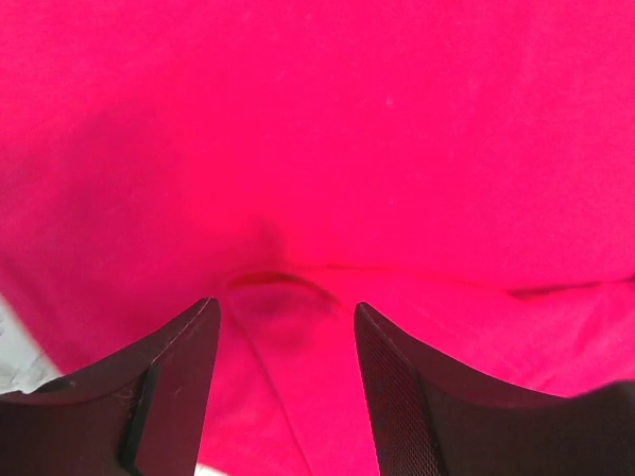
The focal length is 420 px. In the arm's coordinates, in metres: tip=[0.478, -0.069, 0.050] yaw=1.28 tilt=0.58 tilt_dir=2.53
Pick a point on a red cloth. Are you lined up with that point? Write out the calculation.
Red cloth: at (293, 159)
Where the gripper would land: (269, 278)
Error right in the picture ≈ 0.010 m
Error up in the picture ≈ 0.050 m
Picture right, in the arm's axes = (cos(yaw), sin(yaw)) = (cos(1.28), sin(1.28)) = (0.287, 0.958)
Picture up, in the arm's axes = (-sin(yaw), cos(yaw)) = (-0.958, 0.287)
Move = error right × picture right + error up × picture up = 0.010 × (0.287, 0.958) + 0.050 × (-0.958, 0.287) = (-0.045, 0.024) m
New position = tip + move = (0.478, -0.069) + (-0.045, 0.024) = (0.433, -0.045) m
Length of the move = √((-0.045)² + 0.024²) = 0.051 m
Lined up (within 0.02 m)? 0.051 ≥ 0.02, so no
